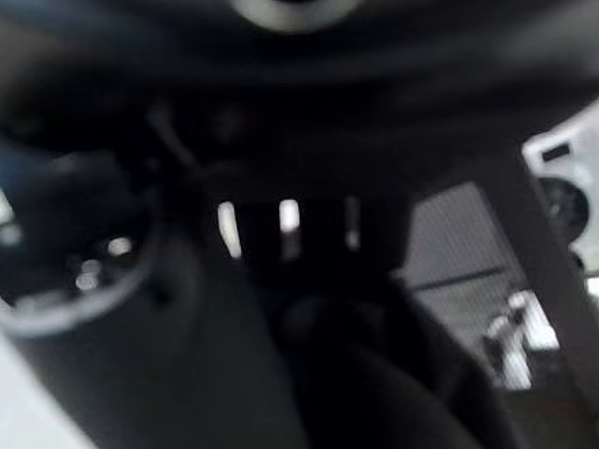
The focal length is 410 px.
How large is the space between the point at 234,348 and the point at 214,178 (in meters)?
0.030

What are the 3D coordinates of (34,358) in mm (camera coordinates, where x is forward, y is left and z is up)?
(61, 39, -20)

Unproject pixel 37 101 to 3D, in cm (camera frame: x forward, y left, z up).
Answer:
(6.0, 3.6, 1.7)

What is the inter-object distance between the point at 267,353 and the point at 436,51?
0.058 metres

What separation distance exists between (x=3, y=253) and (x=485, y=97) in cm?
7.6

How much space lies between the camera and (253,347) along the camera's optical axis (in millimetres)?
76

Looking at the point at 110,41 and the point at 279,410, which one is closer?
the point at 110,41

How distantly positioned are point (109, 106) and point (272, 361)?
5.2cm

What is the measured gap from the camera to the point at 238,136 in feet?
0.220

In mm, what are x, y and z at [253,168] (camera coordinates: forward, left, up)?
(74, 8, 10)

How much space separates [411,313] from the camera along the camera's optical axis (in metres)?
0.110

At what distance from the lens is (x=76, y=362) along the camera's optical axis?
0.199 feet

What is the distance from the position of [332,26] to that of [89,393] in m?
0.063

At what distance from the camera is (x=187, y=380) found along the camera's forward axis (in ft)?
0.216

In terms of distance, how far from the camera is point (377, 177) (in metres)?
0.082

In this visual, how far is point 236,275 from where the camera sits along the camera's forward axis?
76mm

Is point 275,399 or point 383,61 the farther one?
point 275,399

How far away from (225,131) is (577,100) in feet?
0.175

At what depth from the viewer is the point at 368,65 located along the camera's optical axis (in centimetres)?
5.6

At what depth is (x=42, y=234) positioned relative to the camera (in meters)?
0.066
